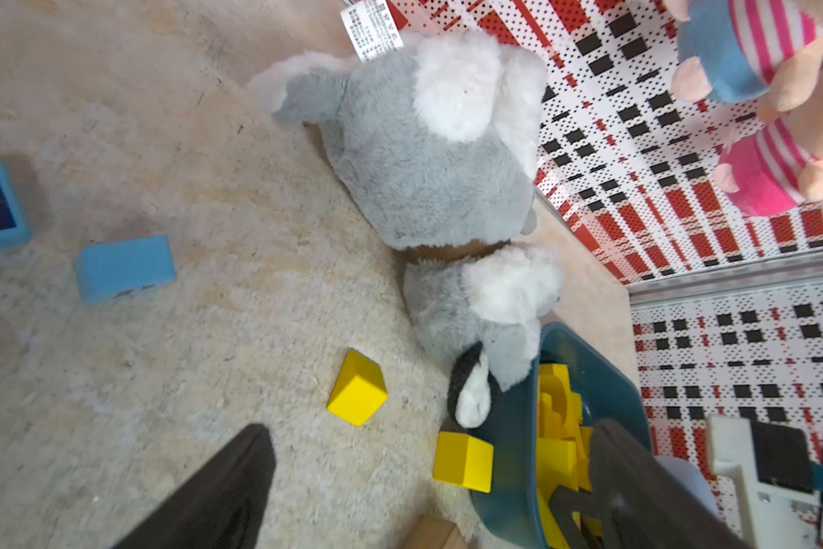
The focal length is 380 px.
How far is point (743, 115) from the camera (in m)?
0.437
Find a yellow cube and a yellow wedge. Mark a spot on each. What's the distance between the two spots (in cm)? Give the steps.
Yellow cube: at (463, 461), depth: about 26.2 cm
Yellow wedge: at (357, 388), depth: about 23.0 cm
Offset across the image: about 9.0 cm
Depth offset = 26.2 - 23.0 = 3.2 cm
Straight-line distance = sqrt(offset across the image^2 + depth offset^2) = sqrt(9.0^2 + 3.2^2) = 9.6 cm
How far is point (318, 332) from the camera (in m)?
0.239
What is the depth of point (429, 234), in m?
0.240
